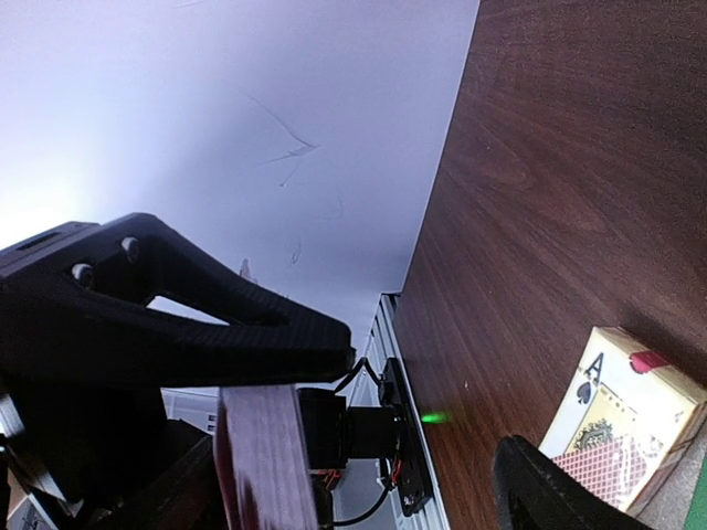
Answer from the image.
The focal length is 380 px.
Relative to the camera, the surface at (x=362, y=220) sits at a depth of 500 millimeters.
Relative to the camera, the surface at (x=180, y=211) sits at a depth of 469 millimeters.
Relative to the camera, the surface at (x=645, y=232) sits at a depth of 140 millimeters.
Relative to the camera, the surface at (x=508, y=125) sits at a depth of 268 millimeters.
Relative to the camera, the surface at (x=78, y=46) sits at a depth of 325 millimeters.
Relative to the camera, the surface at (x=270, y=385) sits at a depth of 73 millimeters.
